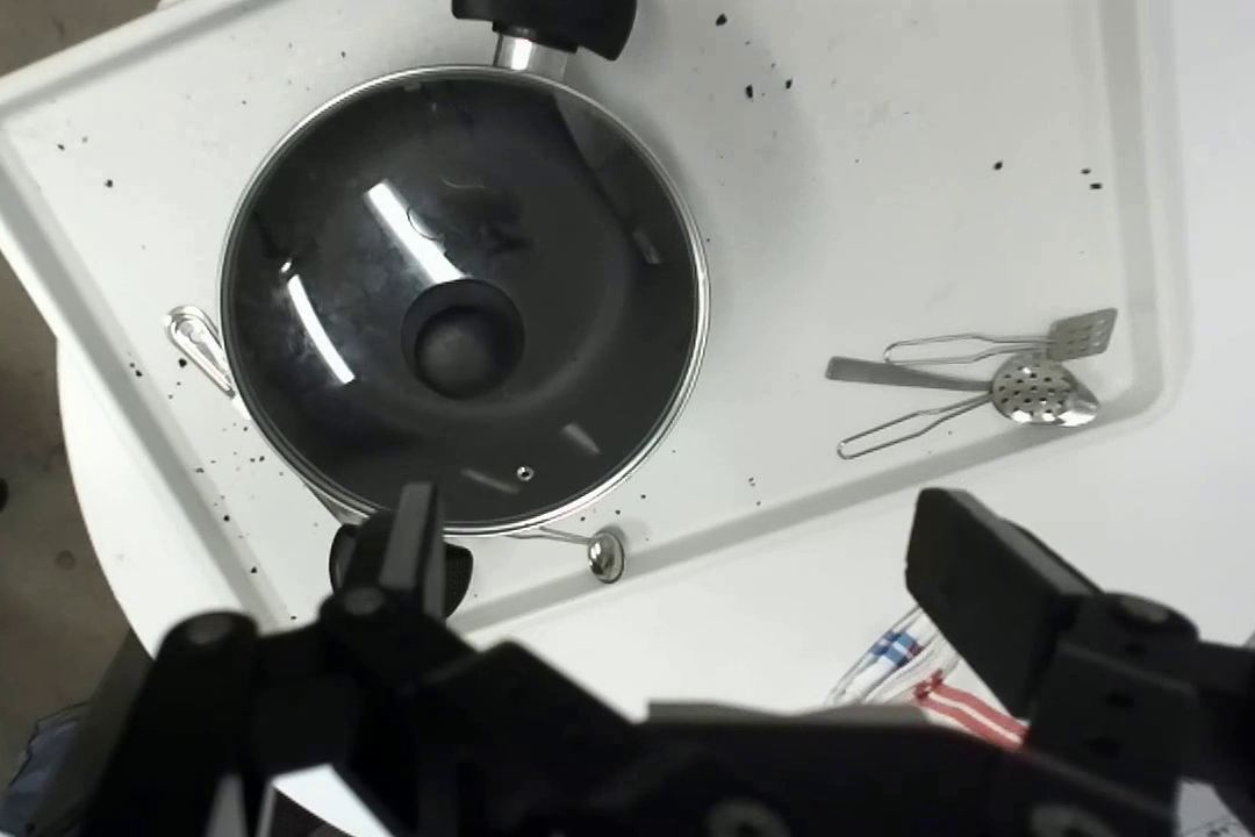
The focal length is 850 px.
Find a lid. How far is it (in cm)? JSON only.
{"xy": [582, 290], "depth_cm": 51.1}
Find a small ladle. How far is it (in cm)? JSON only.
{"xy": [606, 555], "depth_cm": 62.5}
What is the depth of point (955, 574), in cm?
14.5
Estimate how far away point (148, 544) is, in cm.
63.1
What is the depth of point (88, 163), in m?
0.522
